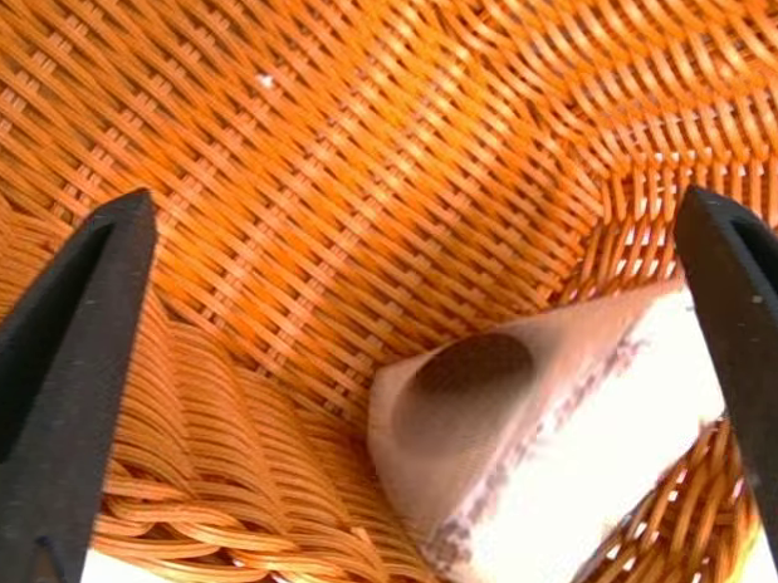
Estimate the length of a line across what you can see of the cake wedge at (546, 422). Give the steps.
Physical size ≈ 6.2 cm
Opposite edges: (510, 322), (595, 555)
Size in the image = √((595 − 510)² + (555 − 322)²) = 248 px
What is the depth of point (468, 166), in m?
0.253
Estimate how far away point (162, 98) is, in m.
0.206
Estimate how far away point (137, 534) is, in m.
0.131
